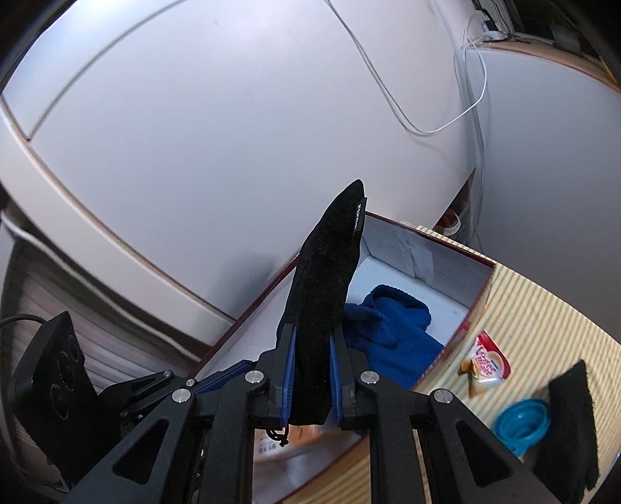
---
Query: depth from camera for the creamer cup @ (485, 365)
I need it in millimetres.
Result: Around 182 millimetres.
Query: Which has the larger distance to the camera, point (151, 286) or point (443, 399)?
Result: Point (151, 286) is further away.
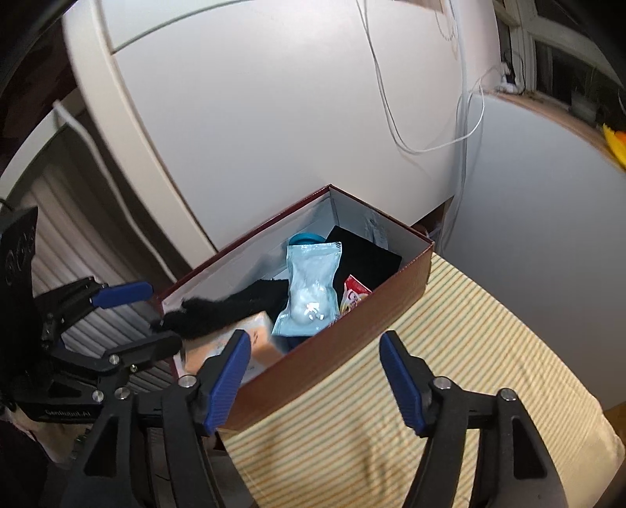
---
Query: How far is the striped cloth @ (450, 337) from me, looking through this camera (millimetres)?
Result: Depth: 259 millimetres.
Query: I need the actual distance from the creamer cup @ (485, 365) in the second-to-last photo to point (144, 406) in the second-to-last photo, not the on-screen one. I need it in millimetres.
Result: Estimated: 301 millimetres.
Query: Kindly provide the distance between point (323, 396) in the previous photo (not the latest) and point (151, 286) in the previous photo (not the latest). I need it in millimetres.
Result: Looks like 183 millimetres.
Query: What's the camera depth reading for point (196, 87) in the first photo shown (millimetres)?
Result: That's 139 millimetres.
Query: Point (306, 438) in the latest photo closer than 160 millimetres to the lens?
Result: nope
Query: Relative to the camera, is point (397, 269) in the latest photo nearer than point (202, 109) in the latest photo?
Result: nope
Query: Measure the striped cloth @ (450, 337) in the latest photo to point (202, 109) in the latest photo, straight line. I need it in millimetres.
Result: That's roughly 385 millimetres.
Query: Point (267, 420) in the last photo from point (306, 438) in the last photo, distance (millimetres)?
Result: I'd say 52 millimetres.
